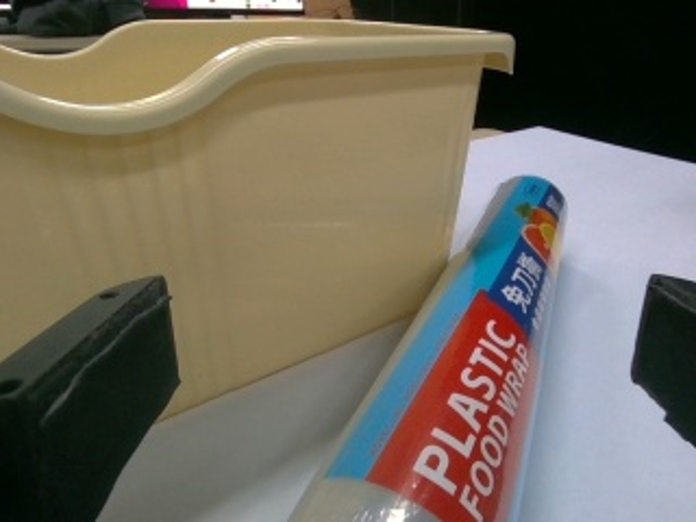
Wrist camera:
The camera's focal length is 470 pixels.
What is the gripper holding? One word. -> Nothing
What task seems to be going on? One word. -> Grasping
Camera distance of the bin wall at (222, 238)? -> 18.7 cm.
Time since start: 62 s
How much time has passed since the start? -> 62 seconds
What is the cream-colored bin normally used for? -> It is used for storing or carrying things.
